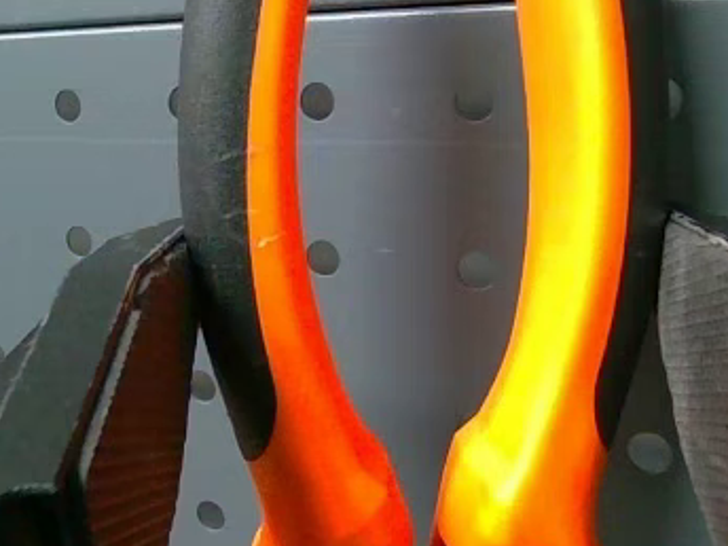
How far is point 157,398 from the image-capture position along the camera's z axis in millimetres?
76

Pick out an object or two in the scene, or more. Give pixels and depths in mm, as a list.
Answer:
- orange-and-black pliers [566, 172]: 87 mm

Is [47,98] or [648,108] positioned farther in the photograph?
[47,98]

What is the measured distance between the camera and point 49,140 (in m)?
0.163

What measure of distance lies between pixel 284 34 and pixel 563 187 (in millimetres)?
33

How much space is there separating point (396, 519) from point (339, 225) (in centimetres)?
6.2

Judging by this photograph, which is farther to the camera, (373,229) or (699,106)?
(373,229)

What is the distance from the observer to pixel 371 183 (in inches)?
5.47

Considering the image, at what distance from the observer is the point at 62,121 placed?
16.1 centimetres

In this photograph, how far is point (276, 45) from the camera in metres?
0.082

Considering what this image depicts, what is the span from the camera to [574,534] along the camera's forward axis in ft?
0.292

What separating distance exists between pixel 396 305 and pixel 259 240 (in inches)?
2.43

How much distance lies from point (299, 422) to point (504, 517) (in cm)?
2.2

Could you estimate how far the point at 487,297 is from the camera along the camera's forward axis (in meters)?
0.134

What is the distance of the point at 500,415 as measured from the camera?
0.293 ft

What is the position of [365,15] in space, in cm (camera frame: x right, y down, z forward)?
(0.0, -4.1, 13.2)

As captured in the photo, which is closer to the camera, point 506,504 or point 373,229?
point 506,504

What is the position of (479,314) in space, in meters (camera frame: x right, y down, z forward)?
(0.018, 0.006, 0.135)
